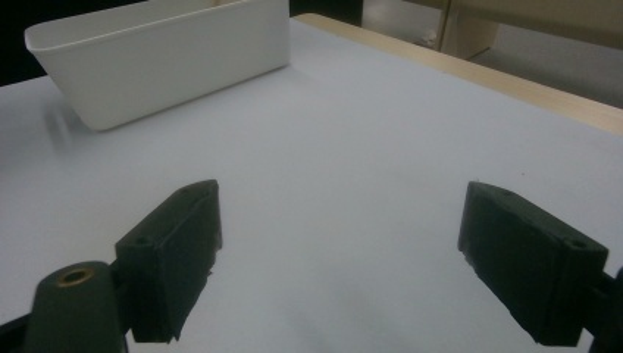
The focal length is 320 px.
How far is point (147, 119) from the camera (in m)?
0.36
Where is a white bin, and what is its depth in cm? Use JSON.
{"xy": [135, 58], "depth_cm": 32.3}
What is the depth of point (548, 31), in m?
1.37
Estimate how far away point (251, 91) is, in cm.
39.6
